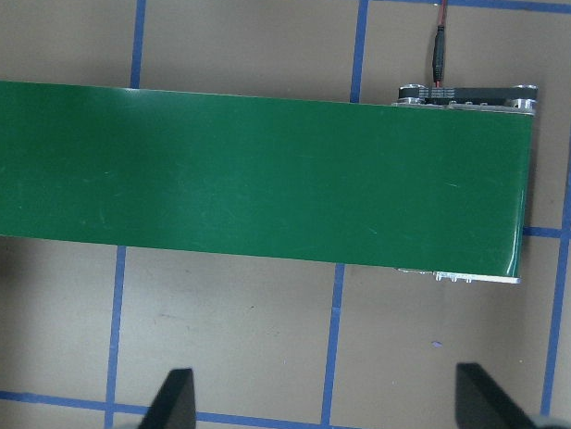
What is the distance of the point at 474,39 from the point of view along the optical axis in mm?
448

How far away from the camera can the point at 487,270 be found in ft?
1.270

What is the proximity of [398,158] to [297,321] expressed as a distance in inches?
8.03

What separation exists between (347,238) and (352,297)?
0.097m

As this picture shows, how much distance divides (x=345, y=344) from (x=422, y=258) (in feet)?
0.454

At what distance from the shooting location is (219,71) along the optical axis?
18.24 inches

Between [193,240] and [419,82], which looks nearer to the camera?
[193,240]

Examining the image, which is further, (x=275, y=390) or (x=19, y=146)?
(x=275, y=390)

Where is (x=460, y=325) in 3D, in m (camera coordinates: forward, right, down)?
(0.456, 0.188, 0.119)

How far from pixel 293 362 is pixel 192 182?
22.4 cm

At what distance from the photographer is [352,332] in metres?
0.463

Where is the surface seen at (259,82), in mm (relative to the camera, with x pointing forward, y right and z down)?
(461, -28, -142)

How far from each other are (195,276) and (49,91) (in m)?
0.231

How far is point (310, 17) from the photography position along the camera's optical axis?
1.499 feet

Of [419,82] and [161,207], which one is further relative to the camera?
[419,82]

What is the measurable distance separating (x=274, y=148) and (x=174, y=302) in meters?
0.208

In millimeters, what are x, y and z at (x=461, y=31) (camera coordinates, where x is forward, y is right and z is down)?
(449, 185, -193)

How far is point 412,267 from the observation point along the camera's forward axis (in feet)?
1.281

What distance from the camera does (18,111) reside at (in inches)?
16.07

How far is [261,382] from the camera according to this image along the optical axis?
470 millimetres

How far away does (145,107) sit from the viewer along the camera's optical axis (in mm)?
402
